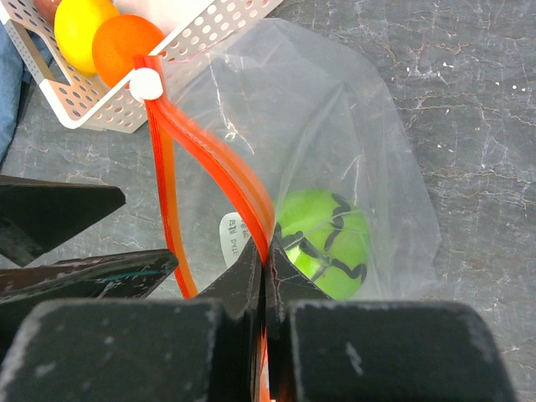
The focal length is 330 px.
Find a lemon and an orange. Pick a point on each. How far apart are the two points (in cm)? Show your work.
Lemon: pixel (79, 17), depth ≈ 31.9 cm
Orange: pixel (127, 35), depth ≈ 30.3 cm
Difference across the image ≈ 6.0 cm
Depth difference = 31.9 − 30.3 = 1.6 cm
Distance = √(difference across the image² + depth difference²) = √(6.0² + 1.6²) = 6.2 cm
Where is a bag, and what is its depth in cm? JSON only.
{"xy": [293, 154], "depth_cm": 32.8}
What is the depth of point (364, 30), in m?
0.32
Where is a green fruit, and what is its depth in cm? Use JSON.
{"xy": [322, 229], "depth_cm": 31.2}
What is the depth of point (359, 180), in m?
0.31
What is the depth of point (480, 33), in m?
0.29
